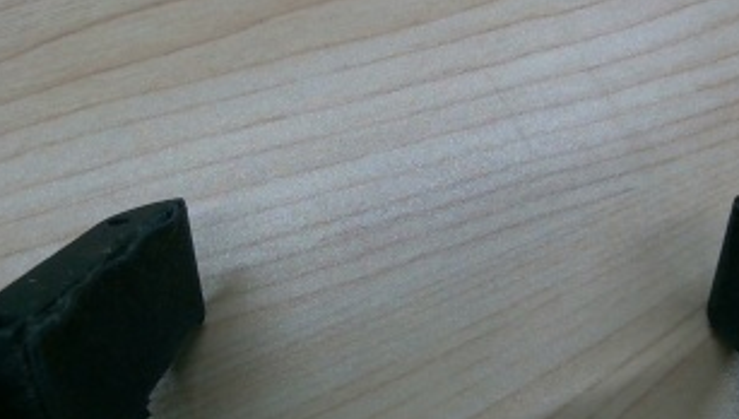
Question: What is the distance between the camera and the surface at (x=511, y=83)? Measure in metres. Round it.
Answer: About 0.11 m from the camera.

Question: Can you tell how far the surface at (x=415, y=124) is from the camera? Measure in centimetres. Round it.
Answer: About 11 cm.

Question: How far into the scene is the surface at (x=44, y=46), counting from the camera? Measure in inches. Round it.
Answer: Maybe 5 in.

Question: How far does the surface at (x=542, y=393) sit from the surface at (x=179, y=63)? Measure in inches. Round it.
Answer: It comes to 4 in.

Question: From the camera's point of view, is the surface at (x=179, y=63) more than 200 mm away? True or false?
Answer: false

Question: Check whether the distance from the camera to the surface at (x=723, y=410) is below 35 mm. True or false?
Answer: false

